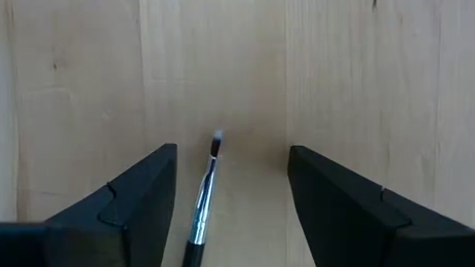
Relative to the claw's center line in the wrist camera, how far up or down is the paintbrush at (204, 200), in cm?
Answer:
1.6 cm down
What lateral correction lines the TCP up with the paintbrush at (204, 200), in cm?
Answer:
0.9 cm left
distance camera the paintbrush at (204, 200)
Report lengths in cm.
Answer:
11.4 cm
